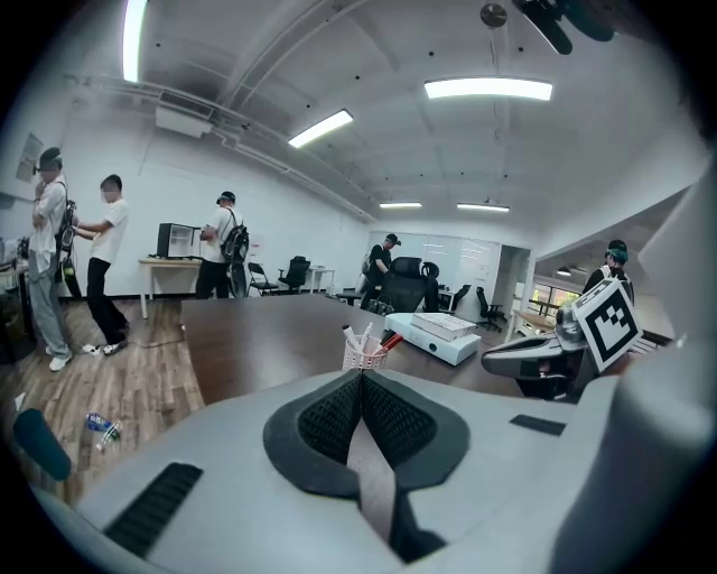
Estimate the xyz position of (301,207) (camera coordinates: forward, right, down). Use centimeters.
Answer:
(385.8, -142.4, -194.7)

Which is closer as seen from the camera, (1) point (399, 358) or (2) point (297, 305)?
(1) point (399, 358)

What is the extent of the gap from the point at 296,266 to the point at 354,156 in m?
3.013

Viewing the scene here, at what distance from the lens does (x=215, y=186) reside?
2.248 m

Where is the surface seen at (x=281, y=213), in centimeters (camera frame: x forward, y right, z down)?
(346.3, -175.6, -165.0)

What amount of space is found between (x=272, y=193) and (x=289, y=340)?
3.874 metres

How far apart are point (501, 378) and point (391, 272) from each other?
4.075 ft

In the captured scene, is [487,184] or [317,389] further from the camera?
[487,184]

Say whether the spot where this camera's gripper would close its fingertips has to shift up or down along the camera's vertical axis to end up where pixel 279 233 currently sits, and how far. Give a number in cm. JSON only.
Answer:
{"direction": "up", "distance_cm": 124.0}

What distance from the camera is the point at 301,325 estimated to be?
0.590 metres

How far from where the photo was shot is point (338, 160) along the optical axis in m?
3.754

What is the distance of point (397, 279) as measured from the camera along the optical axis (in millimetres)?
1489

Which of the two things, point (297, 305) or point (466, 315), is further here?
point (466, 315)

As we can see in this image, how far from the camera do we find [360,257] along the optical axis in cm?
590.8

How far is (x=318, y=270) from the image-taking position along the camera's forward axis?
411.6cm

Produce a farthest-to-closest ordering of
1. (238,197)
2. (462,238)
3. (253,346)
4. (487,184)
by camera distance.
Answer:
(462,238) → (487,184) → (238,197) → (253,346)

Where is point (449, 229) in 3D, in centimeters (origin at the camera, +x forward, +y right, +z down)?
(454.2, 268.5, -169.9)

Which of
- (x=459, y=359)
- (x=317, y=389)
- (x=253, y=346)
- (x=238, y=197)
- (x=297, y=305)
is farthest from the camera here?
(x=238, y=197)

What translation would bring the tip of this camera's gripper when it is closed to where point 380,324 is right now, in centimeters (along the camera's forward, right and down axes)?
(64.1, 8.7, 12.0)

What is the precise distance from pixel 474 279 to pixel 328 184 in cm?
469.4

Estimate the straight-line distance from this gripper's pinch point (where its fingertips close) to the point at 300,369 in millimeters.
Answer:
308

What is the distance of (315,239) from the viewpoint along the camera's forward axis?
435.1 centimetres

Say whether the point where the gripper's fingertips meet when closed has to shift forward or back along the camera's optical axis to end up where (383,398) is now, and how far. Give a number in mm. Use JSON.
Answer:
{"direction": "back", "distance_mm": 27}

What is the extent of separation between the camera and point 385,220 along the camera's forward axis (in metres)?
5.588

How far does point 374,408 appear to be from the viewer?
0.295 feet

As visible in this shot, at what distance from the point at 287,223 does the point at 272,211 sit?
0.445m

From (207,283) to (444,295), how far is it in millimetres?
4671
